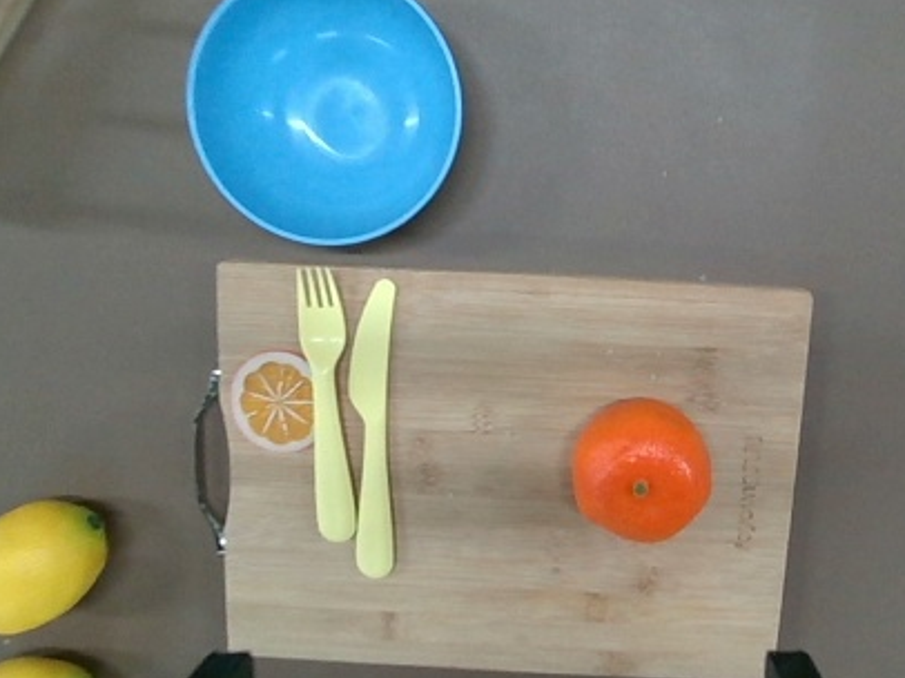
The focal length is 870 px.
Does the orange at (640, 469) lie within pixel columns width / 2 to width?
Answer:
Yes
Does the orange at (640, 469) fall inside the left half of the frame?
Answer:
No
